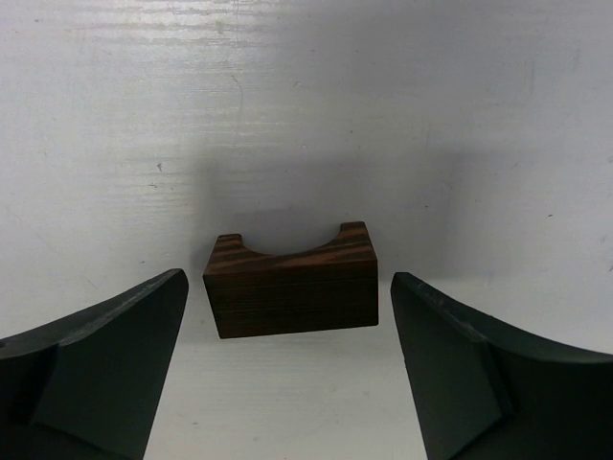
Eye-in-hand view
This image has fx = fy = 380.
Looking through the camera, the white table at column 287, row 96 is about 0.127 meters away.
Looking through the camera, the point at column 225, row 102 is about 0.128 meters away.
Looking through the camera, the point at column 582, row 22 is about 0.118 meters away.
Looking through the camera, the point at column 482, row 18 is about 0.117 meters away.
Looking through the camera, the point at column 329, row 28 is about 0.118 meters away.
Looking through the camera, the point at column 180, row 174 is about 0.140 meters away.
